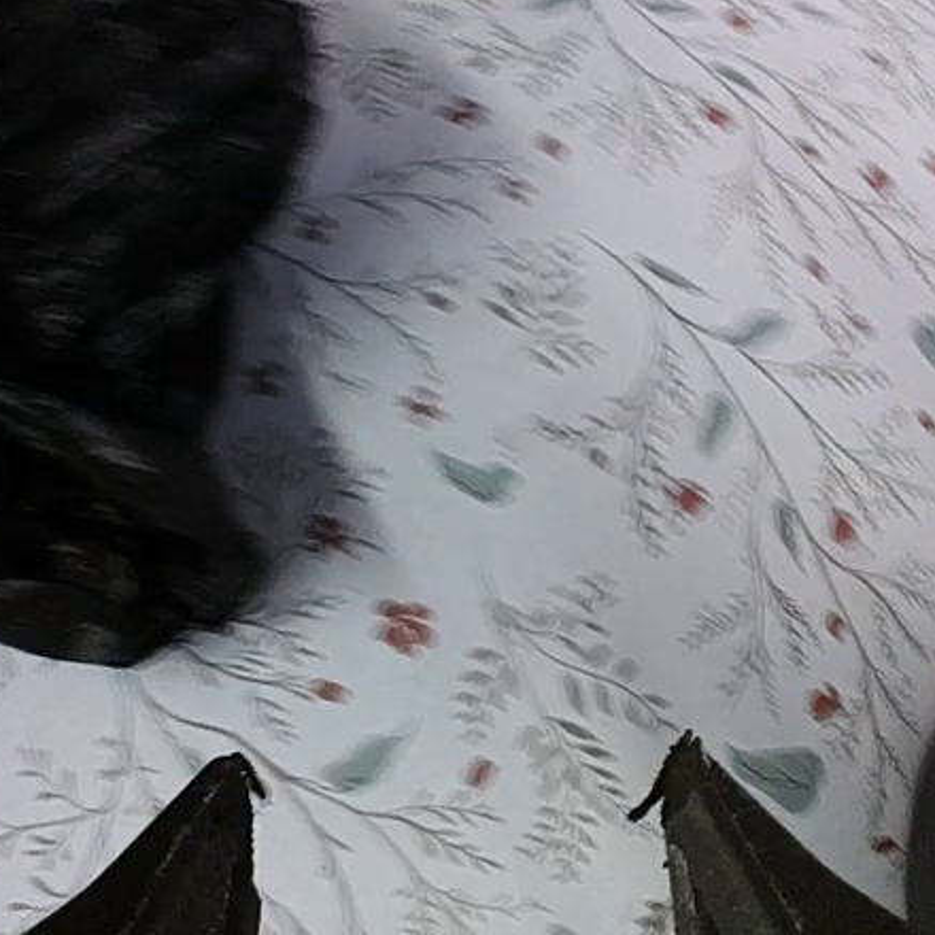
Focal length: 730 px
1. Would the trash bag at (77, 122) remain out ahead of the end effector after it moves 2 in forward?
Yes
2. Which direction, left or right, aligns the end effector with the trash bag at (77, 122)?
Left
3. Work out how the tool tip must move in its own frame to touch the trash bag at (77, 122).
Left by 3.8 in / up by 3.5 in / forward by 4.6 in
